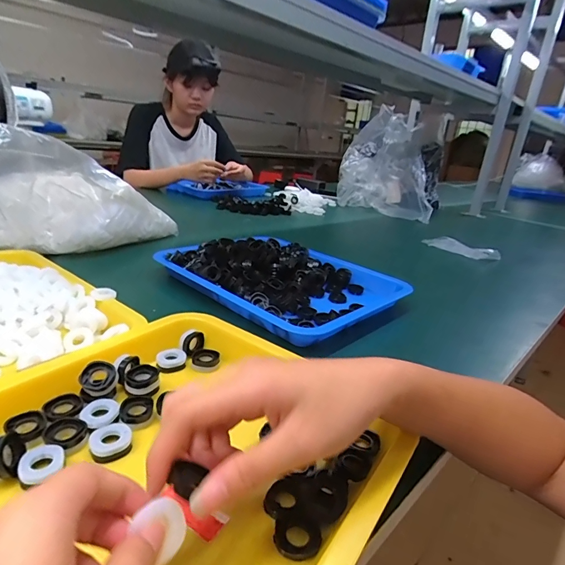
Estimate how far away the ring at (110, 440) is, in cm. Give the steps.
Endpoints: (87, 442), (132, 442)
Real size ≈ 3.1 cm
Apparent size = 132 − 87 = 45 px
Focal length ≈ 380 px
Depth = focal length × real size / apparent size = 380 × 3.1 / 45 = 26.2 cm
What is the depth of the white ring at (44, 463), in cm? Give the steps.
Endpoints: (18, 478), (63, 448)
Real size ≈ 3.4 cm
Apparent size = √((63 − 18)² + (478 − 448)²) = 54 px
Depth = focal length × real size / apparent size = 380 × 3.4 / 54 = 23.9 cm
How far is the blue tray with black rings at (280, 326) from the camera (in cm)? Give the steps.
Endpoints: (154, 254), (413, 289)
Real size ≈ 38.2 cm
Apparent size = √((413 − 154)² + (289 − 254)²) = 261 px
Depth = focal length × real size / apparent size = 380 × 38.2 / 261 = 55.6 cm
